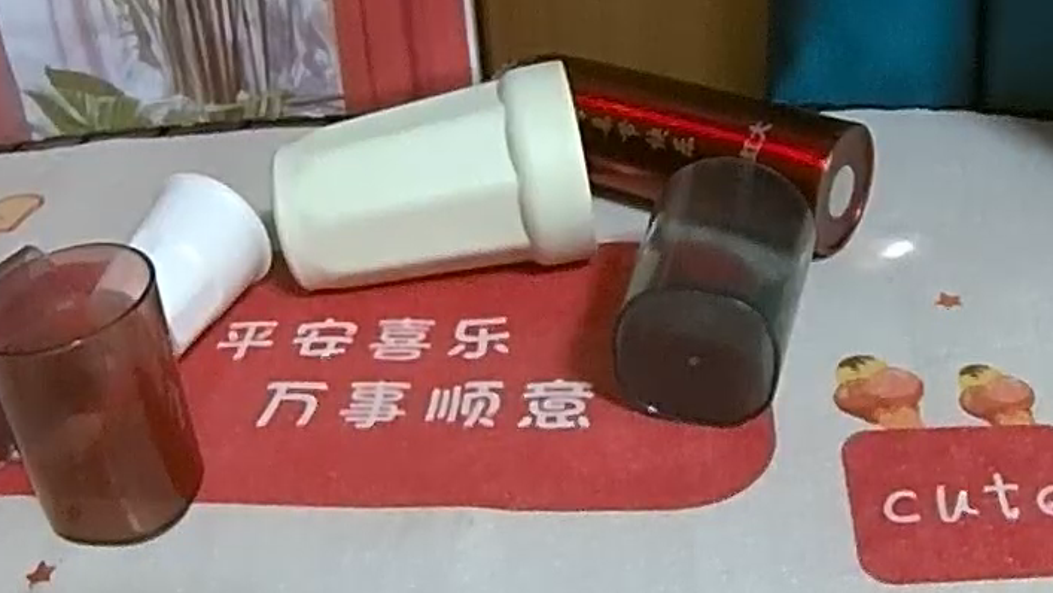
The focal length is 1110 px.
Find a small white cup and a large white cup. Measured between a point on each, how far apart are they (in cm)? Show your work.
Small white cup: pixel (204, 242), depth ≈ 44.8 cm
Large white cup: pixel (462, 181), depth ≈ 44.9 cm
Difference across the image ≈ 11.3 cm
Depth difference = 44.9 − 44.8 = 0.1 cm
Straight-line distance = √(difference across the image² + depth difference²) = √(11.3² + 0.1²) = 11.3 cm
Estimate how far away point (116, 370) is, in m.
0.339
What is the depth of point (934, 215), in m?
0.525
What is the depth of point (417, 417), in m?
0.425
